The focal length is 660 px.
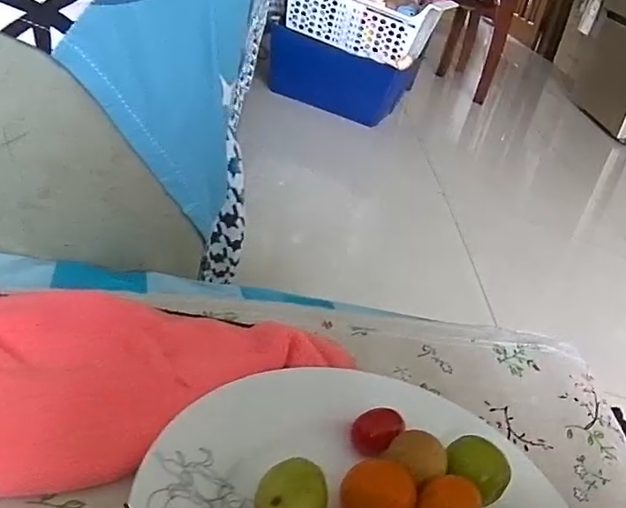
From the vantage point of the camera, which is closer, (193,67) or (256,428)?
(256,428)

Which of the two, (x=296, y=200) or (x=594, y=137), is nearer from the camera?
(x=296, y=200)

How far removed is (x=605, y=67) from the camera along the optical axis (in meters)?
2.959

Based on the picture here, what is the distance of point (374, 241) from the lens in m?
1.204

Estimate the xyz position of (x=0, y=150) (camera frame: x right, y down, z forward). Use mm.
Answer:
(-172, -65, 342)

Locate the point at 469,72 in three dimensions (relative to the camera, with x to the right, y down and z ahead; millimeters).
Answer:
(675, -784, 2695)

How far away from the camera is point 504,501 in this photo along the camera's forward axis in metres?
0.283

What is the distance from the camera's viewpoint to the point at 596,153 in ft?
8.109

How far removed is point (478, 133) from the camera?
80.86 inches

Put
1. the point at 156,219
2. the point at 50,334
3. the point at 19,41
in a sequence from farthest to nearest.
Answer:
the point at 156,219 → the point at 19,41 → the point at 50,334

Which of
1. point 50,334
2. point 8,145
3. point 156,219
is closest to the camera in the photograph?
point 50,334

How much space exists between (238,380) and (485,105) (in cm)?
234.2

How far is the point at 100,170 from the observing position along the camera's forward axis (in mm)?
354

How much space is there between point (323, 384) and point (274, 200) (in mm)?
946

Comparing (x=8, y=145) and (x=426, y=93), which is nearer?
(x=8, y=145)

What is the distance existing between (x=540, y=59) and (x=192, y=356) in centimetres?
427.4

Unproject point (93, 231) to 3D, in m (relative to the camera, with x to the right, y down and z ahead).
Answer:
(-0.127, -0.016, 0.373)

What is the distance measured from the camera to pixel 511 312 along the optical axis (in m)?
1.139

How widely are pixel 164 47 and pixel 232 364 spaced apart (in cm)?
16.5

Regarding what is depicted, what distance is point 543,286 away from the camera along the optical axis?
1.282 m

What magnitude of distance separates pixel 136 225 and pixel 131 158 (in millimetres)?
44

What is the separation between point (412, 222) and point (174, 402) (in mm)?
1088

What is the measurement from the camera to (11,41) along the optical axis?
31.0cm
